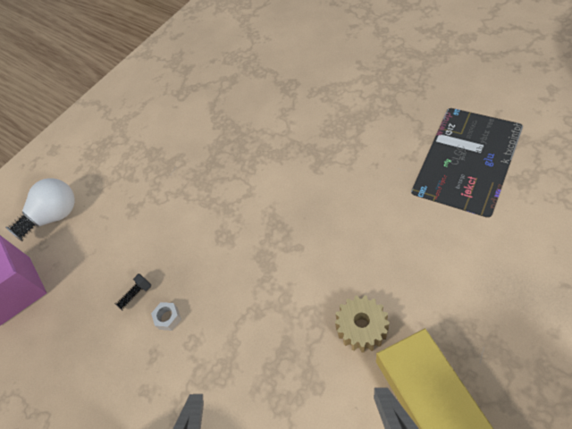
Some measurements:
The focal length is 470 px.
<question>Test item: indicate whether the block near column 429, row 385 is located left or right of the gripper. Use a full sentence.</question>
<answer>The lateral correction needed for the block near column 429, row 385 is to the right.</answer>
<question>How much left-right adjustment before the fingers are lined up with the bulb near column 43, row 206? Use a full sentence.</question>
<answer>The left/right displacement of the bulb near column 43, row 206 relative to the tool tip is 166 mm left.</answer>
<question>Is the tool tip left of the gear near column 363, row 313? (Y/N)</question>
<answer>Y</answer>
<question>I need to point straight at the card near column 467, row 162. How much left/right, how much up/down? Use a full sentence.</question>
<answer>Depth aside, aligning with the card near column 467, row 162 needs a move of 143 mm right and 34 mm up.</answer>
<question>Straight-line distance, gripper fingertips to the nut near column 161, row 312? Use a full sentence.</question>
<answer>Distance from the claw tips to the nut near column 161, row 312 is estimated at 181 mm.</answer>
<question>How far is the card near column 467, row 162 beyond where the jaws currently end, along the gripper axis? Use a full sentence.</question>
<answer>In the pointing direction, the distance still to close between the jaws and the card near column 467, row 162 is 202 mm.</answer>
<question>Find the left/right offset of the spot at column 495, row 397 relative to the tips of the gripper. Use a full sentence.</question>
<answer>The left-right offset of the spot at column 495, row 397 with respect to the end effector is 121 mm right.</answer>
